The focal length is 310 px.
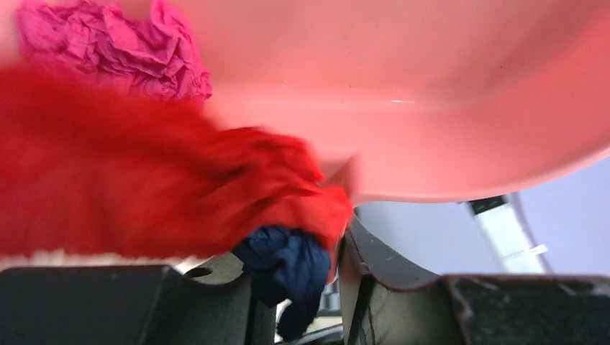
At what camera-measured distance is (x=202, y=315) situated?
0.04m

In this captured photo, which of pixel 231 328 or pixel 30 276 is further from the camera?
pixel 231 328

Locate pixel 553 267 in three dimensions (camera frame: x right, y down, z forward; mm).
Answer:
(452, 177, 571)

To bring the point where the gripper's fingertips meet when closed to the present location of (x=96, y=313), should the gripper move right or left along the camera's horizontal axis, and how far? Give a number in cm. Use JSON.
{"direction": "left", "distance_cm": 2.2}

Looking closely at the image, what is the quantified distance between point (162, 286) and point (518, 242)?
0.59m

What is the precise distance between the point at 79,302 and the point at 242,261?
54mm

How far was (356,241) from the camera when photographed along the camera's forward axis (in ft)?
0.33

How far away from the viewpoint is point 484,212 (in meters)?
0.52

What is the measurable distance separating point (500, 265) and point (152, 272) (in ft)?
1.93

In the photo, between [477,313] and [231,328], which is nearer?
[477,313]

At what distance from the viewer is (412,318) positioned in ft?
0.15

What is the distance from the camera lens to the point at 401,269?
7.9cm

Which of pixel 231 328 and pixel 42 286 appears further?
pixel 231 328

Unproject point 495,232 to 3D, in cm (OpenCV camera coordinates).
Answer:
(30.8, 10.0, 51.2)

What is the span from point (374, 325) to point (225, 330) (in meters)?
0.03

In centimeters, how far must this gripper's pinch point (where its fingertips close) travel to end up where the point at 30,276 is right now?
12.0

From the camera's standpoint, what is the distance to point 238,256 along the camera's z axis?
87 mm

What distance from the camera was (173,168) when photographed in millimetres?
70

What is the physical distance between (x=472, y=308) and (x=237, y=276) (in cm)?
5.3

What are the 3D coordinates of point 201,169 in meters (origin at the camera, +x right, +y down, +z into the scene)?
(-0.024, -0.001, 0.070)

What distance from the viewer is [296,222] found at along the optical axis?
65 mm

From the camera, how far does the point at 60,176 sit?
7.3 cm

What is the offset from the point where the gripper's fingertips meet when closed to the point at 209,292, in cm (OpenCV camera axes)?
(-1.4, -0.3, -10.7)
